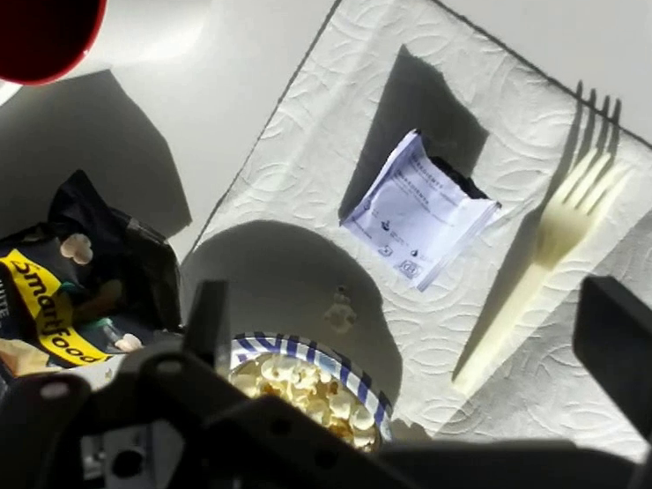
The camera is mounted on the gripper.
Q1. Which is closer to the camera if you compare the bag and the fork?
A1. The fork

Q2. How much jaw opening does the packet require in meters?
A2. 0.060 m

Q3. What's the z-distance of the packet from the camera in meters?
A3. 0.340 m

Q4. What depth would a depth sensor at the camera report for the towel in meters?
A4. 0.365 m

